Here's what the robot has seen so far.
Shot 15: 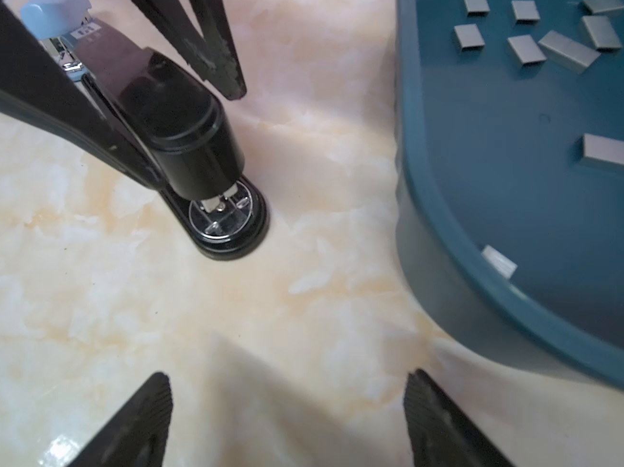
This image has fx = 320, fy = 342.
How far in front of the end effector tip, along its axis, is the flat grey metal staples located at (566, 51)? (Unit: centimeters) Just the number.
12
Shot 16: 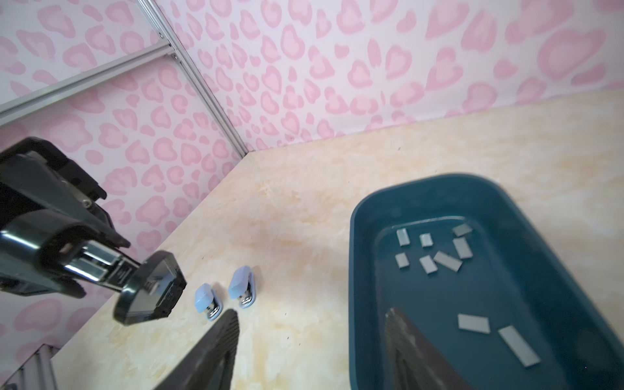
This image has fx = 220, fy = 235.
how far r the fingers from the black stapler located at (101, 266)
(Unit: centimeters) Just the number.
12
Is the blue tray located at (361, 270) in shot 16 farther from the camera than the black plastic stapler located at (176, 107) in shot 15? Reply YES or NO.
YES
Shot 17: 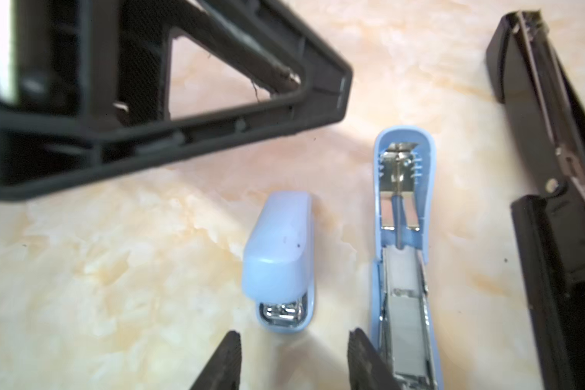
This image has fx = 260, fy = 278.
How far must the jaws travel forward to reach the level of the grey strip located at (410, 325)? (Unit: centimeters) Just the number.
1
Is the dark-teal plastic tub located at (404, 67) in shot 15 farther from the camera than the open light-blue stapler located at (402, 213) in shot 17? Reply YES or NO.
NO
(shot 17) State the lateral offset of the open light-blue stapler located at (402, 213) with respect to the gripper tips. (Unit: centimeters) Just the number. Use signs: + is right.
+5
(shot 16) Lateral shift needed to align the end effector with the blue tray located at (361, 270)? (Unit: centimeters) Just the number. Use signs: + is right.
+6
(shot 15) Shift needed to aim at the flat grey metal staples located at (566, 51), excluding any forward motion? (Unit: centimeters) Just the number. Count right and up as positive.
(+15, +8)
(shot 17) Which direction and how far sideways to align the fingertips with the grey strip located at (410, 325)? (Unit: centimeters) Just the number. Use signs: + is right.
+5
